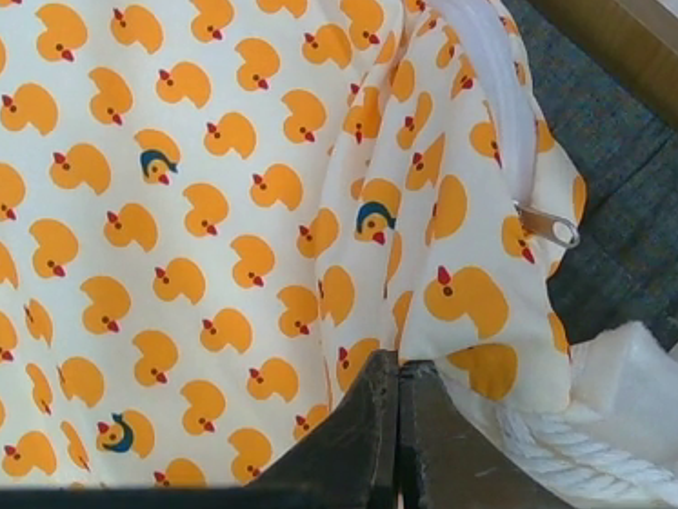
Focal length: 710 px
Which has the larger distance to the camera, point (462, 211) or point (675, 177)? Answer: point (675, 177)
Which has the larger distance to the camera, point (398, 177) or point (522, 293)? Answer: point (398, 177)
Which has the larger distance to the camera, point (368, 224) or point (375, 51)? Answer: point (375, 51)
